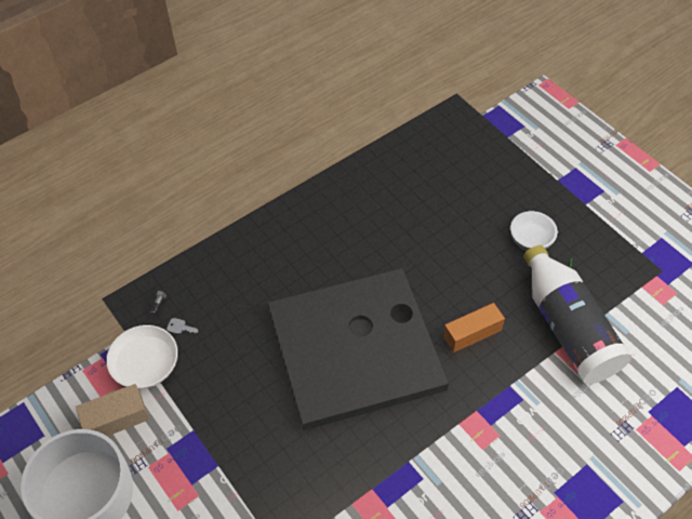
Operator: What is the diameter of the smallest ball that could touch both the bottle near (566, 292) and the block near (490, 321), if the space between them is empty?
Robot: 5.0 centimetres.
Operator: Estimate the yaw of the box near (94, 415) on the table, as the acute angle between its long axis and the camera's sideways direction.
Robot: 24 degrees.
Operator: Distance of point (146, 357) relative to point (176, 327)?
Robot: 5.6 centimetres.
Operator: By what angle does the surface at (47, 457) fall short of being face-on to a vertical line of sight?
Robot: 89 degrees.
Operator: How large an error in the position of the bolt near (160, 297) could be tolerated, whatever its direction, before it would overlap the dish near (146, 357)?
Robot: 2.7 centimetres.
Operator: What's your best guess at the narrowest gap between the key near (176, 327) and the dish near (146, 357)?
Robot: 1.2 centimetres.
